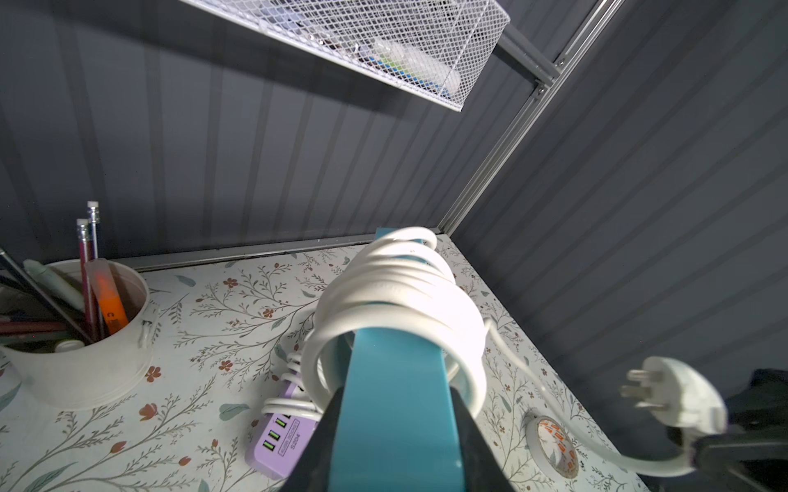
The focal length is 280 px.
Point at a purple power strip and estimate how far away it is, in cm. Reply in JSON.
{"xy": [277, 446], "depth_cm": 28.7}
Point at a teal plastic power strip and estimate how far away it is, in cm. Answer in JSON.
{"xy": [395, 452], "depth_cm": 6.1}
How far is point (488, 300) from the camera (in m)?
0.726
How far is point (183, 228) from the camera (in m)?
0.427
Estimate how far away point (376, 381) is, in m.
0.076
